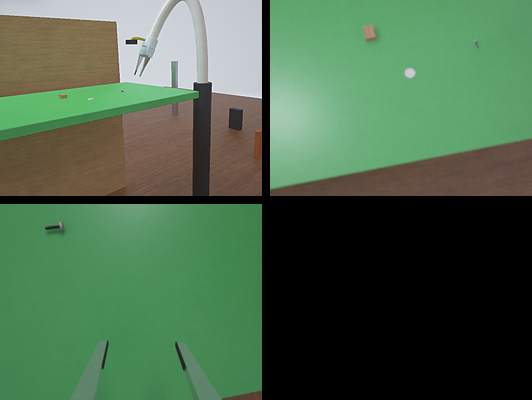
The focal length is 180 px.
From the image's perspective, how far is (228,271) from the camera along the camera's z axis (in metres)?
0.23

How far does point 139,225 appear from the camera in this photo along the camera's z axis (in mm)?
227

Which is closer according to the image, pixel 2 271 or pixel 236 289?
pixel 2 271

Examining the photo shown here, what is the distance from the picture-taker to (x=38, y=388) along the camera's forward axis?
216 millimetres

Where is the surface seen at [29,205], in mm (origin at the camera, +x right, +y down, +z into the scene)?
(-121, -115, 218)

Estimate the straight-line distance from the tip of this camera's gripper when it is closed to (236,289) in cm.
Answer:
15.6

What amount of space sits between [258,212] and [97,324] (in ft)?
0.83

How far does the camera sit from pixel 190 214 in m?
0.23

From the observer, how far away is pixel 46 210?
0.22 meters

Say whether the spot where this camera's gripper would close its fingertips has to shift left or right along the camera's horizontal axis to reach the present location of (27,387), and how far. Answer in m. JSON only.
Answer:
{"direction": "left", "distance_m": 0.131}

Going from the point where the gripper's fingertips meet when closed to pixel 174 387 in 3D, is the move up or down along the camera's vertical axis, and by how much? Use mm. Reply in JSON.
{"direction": "down", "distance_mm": 71}

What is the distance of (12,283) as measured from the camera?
0.21 metres

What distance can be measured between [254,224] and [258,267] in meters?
0.06

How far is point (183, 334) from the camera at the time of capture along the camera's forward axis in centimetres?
23.0

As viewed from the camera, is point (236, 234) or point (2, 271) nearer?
point (2, 271)

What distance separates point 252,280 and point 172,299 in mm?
110

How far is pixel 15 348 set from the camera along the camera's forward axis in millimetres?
214

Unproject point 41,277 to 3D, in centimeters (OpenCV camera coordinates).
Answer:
(-10.7, -2.9, 21.8)

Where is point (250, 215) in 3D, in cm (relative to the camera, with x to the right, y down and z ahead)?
(15.7, -11.4, 23.8)

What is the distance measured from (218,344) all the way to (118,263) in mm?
164

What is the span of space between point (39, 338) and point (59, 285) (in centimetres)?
6.7

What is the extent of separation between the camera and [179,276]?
23.0cm

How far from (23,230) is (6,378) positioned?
176 millimetres

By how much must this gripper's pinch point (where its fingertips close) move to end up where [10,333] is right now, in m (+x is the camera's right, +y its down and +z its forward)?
(-0.152, 0.001, 0.052)

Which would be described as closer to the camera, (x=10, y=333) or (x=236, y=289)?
(x=10, y=333)
